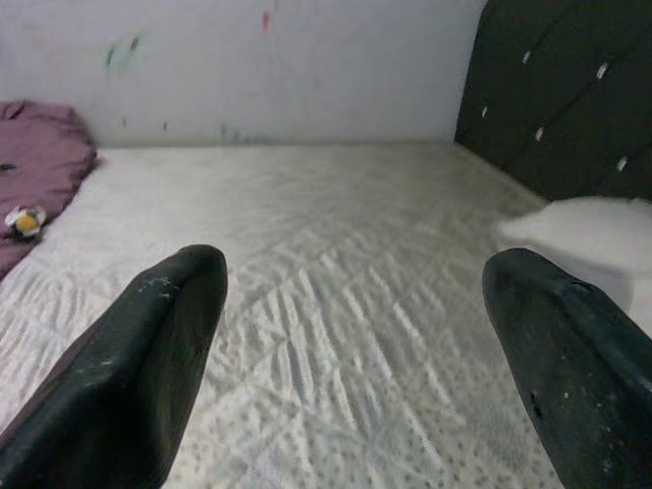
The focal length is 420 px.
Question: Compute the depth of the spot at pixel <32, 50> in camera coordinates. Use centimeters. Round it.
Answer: About 112 centimeters.

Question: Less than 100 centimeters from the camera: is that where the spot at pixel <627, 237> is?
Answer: Yes.

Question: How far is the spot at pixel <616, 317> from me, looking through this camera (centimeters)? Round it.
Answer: 7 centimeters or so.

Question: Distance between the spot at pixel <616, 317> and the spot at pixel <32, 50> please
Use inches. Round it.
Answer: Best guess: 58 inches.

